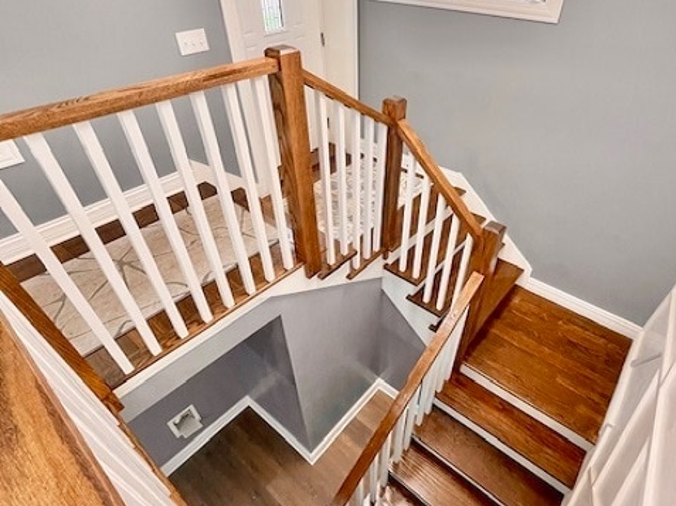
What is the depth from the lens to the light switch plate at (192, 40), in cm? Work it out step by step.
Opposite edges: (177, 45), (207, 39)
True size parallel to the image plane ~ 17.4 cm
Size in pixels = sqrt((207 - 177)**2 + (45 - 39)**2) = 31 px
Focal length ~ 380 px
Depth = focal length * true size / size in pixels = 380 * 17.4 / 31 = 213.3 cm
